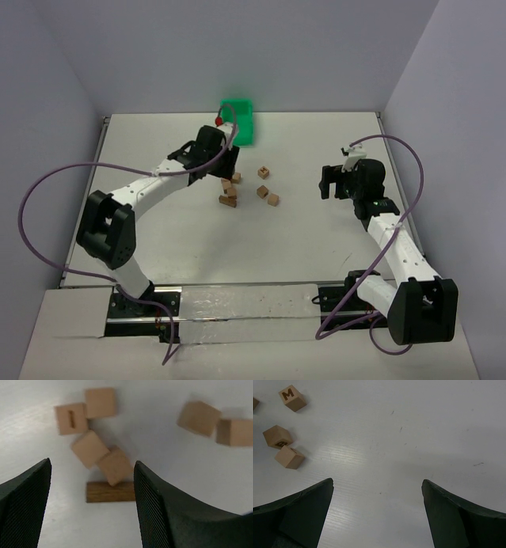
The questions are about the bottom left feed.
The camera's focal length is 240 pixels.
The left/right displacement of the plain block at (101, 402) relative to the tool tip is 0.6 centimeters right.
In the gripper's forward direction, the gap from the tips to the plain block at (101, 402) measures 9.8 centimeters.
